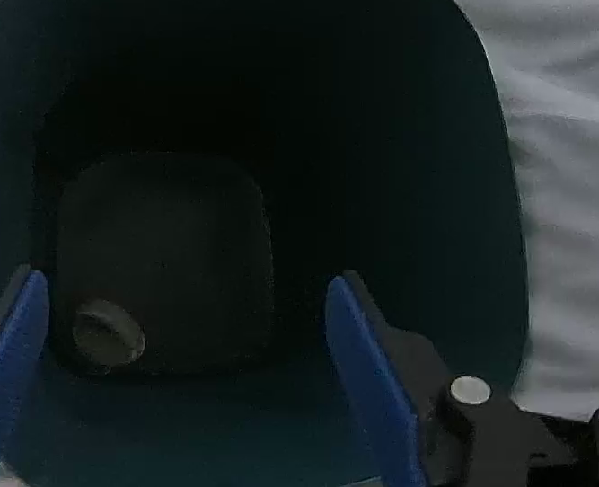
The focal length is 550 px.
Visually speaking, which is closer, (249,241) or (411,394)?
(411,394)

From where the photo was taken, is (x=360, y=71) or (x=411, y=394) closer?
(x=411, y=394)

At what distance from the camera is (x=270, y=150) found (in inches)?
16.19

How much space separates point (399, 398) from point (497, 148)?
18.6 centimetres

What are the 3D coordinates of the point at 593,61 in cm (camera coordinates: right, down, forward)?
(14.0, -7.4, 22.0)

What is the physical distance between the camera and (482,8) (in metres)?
0.279

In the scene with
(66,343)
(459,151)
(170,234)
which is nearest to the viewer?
(459,151)

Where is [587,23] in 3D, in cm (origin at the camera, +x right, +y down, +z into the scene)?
(14.0, -9.2, 22.0)

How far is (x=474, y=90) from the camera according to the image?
24.8cm

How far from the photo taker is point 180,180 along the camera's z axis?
42.7 cm

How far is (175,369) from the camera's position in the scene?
0.414m

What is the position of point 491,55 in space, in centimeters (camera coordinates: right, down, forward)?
(10.8, -9.5, 27.5)

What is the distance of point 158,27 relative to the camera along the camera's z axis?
25.4 centimetres

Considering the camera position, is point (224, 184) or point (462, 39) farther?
point (224, 184)

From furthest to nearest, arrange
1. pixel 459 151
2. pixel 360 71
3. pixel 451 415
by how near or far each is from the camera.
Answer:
pixel 360 71 > pixel 459 151 > pixel 451 415

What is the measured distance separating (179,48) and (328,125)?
0.116m

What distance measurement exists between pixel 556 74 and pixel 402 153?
0.098 m

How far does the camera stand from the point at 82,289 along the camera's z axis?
396mm

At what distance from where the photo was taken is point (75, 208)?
39.3 cm

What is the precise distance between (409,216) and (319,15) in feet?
0.392

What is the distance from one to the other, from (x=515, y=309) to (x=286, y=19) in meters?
0.181

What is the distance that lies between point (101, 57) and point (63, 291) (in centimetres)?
19.9

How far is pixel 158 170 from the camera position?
419mm
